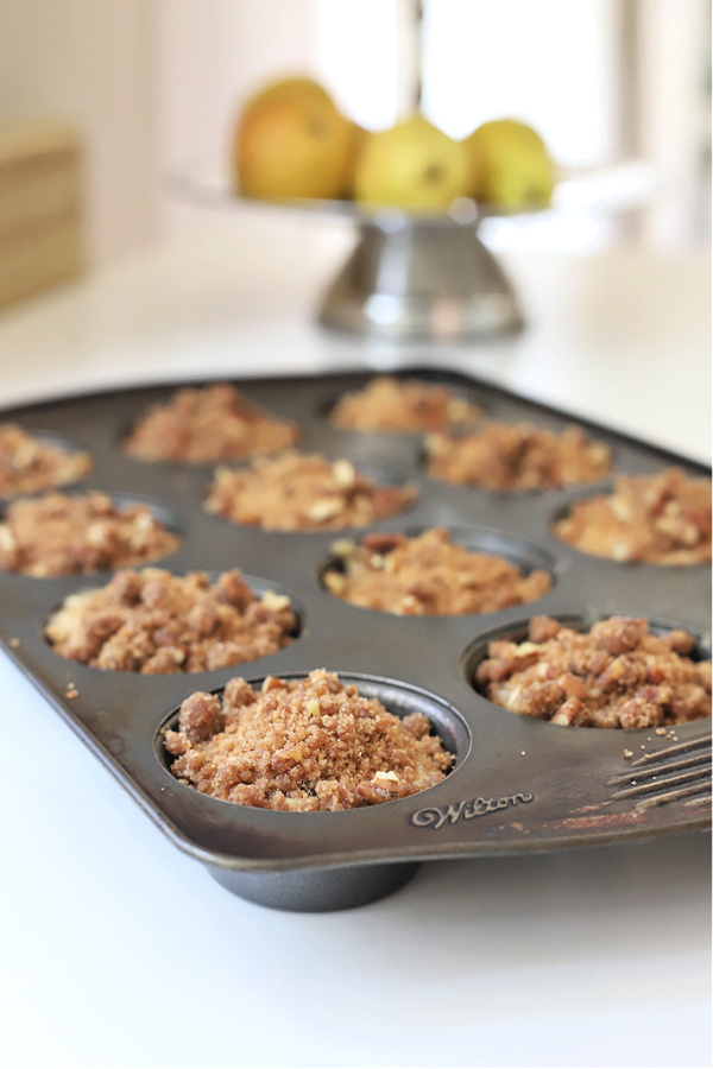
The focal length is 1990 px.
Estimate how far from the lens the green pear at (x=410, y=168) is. Approx. 1.22 m
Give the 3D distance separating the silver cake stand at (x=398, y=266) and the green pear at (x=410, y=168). Approx. 0.07 m
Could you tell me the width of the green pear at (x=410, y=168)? Approx. 0.07 m
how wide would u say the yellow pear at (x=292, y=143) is Approx. 0.08 m
